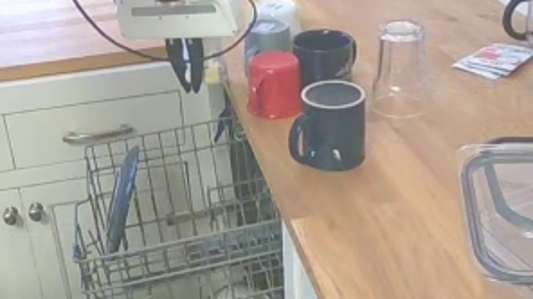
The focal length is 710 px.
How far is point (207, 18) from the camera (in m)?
1.06
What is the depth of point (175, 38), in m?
1.10
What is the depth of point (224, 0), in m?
1.03
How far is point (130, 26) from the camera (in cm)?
110.8
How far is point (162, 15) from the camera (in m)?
1.08
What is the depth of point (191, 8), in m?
1.06
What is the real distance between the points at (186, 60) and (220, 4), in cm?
13.4
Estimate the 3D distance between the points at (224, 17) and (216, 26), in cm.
2.0
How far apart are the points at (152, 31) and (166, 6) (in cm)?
5.1
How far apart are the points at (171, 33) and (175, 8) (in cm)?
4.2
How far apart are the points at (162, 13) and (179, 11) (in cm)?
2.7
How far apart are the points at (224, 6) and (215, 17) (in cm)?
2.7
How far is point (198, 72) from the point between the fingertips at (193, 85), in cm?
2.8
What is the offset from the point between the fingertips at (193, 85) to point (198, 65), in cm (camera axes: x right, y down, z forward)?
1.0, -3.2, -2.1
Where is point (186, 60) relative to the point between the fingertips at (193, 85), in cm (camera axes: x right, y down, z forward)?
-1.0, -4.1, -1.4
